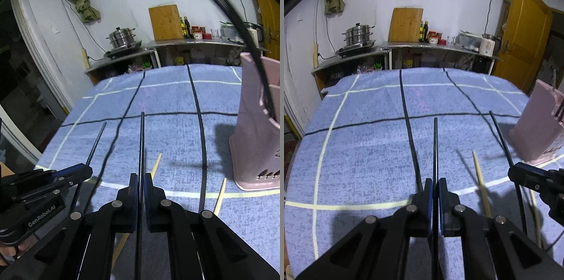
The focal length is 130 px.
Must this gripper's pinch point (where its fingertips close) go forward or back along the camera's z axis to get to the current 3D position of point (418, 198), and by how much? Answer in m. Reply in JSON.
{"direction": "back", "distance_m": 0.038}

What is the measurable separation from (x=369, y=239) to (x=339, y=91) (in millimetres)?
425

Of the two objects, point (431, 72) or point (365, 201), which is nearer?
point (365, 201)

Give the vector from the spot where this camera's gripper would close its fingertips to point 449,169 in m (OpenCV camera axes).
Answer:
(0.027, 0.000, 0.055)

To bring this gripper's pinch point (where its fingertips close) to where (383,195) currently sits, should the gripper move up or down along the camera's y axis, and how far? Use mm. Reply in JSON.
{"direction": "down", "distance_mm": 27}

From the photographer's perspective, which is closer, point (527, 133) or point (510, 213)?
point (510, 213)

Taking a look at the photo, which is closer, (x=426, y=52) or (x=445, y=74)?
(x=445, y=74)

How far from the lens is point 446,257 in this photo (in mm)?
103

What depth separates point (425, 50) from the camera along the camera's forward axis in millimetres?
1197

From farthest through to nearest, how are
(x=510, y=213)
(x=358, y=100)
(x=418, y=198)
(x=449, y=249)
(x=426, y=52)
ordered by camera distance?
(x=426, y=52), (x=358, y=100), (x=510, y=213), (x=449, y=249), (x=418, y=198)

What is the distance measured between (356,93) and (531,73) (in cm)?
212.8

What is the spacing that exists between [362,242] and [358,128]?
21.3 centimetres

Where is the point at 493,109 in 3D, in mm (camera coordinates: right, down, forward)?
(177, -81, 301)

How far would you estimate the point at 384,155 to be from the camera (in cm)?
19.2

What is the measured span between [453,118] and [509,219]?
20.8 cm

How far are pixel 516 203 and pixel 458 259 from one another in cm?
11.9

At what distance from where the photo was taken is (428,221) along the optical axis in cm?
6.8

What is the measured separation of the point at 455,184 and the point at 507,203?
0.284ft

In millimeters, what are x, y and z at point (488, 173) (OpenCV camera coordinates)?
(99, 50, 181)

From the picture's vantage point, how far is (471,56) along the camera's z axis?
1.17m

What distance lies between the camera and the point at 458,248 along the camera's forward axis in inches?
4.35

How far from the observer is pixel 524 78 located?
1.32 m

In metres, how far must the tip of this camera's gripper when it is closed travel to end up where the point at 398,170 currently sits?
0.07

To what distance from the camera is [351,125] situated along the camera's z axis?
0.23m

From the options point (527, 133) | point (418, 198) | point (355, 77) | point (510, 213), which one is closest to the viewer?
point (418, 198)

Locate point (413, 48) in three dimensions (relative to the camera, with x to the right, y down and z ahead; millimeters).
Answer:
(-131, -964, 1151)

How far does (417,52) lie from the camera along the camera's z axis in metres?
1.20
